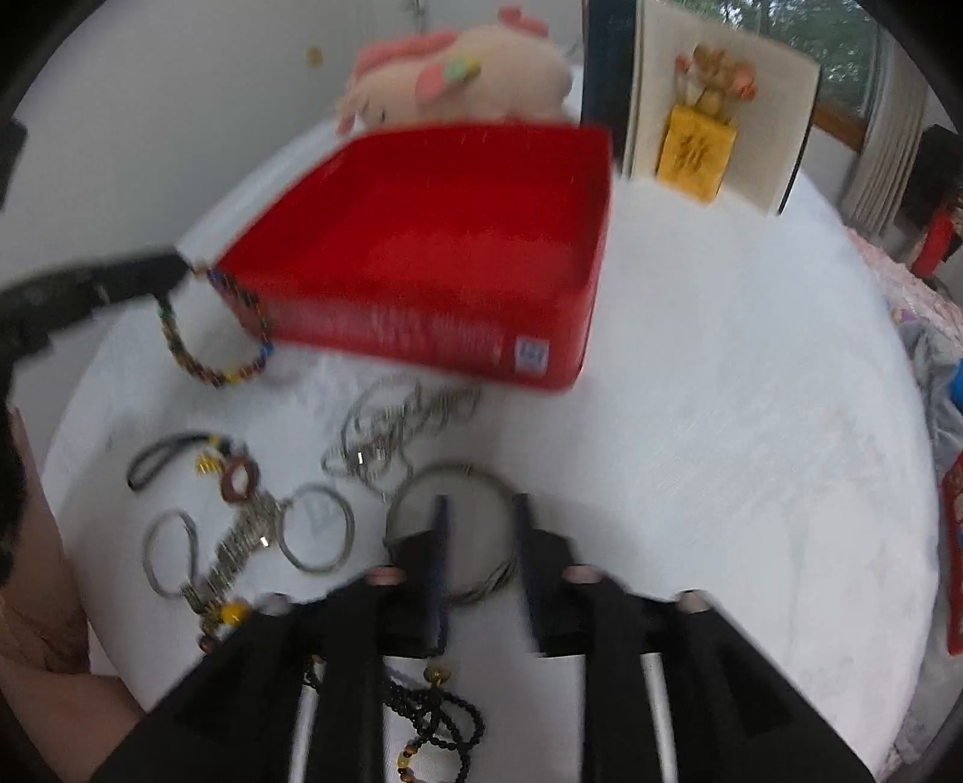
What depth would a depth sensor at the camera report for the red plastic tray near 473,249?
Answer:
about 256 mm
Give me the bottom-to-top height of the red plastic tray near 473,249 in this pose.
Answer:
about 66 mm
